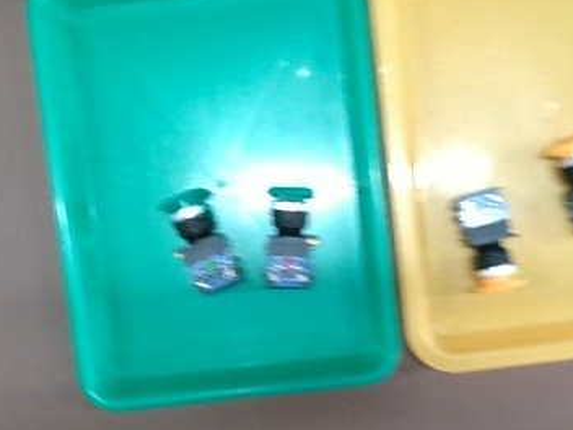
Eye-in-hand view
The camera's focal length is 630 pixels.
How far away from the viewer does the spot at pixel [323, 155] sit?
About 51.2cm.
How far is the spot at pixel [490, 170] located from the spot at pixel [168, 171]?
approx 25.9cm
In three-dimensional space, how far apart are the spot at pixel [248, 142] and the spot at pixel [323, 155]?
6.1cm
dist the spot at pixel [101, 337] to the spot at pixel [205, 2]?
Close to 27.8cm.
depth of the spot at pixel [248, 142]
Somewhere near 51.5cm.
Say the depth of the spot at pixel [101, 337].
50.9cm or so.
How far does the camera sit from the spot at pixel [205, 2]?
51.8cm from the camera.
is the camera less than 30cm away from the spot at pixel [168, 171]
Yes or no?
No.
